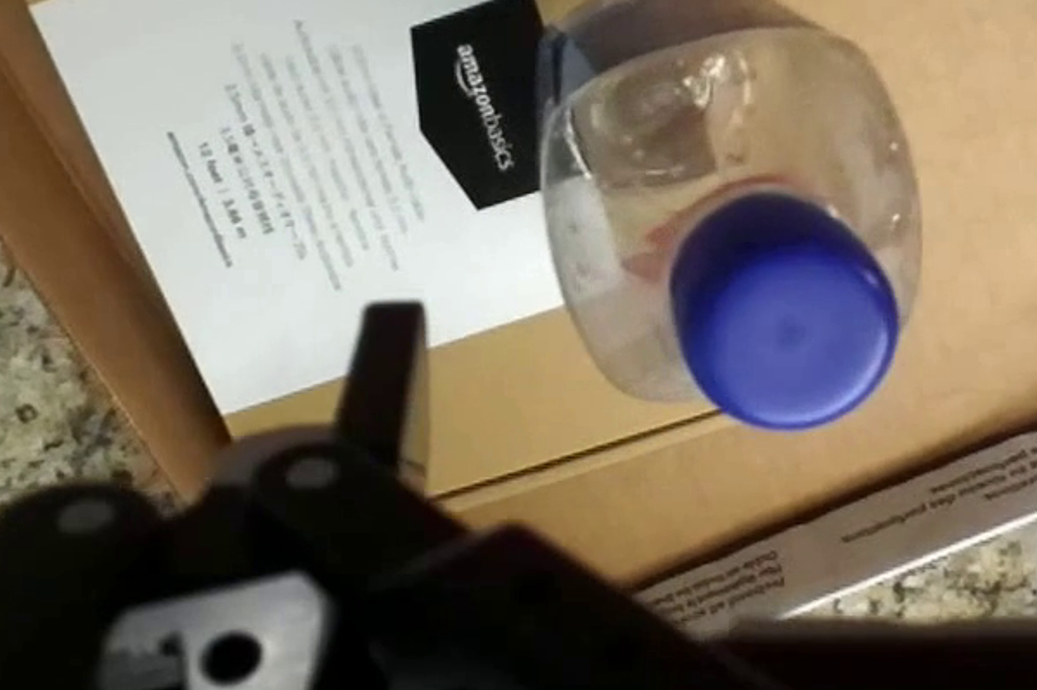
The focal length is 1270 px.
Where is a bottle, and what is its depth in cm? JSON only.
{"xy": [731, 199], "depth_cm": 18.6}
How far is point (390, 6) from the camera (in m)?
0.333
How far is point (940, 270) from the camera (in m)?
0.384
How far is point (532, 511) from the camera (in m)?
0.409
